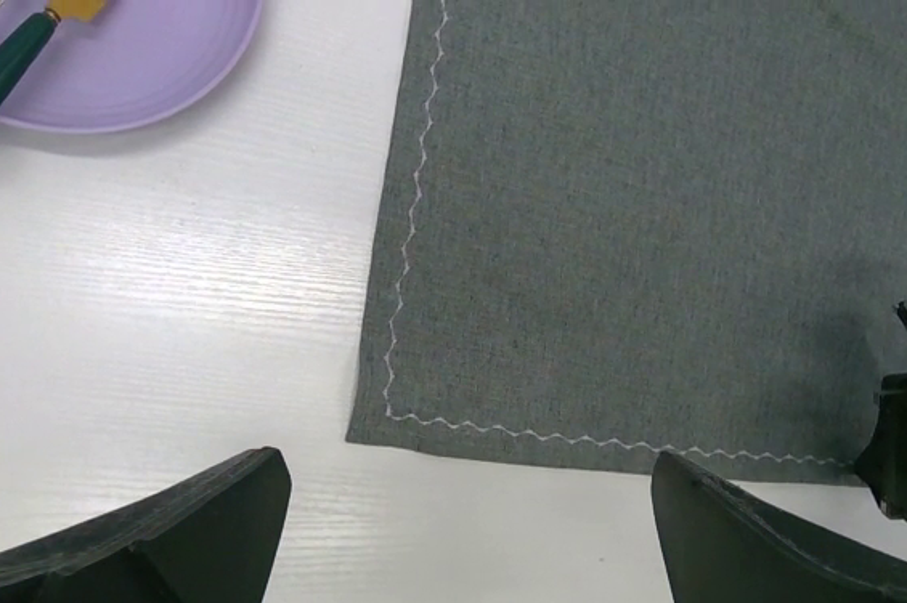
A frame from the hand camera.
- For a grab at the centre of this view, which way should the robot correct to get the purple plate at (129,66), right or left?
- left
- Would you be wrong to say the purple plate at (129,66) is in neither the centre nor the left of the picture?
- yes
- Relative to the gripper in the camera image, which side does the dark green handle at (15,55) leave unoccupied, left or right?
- right
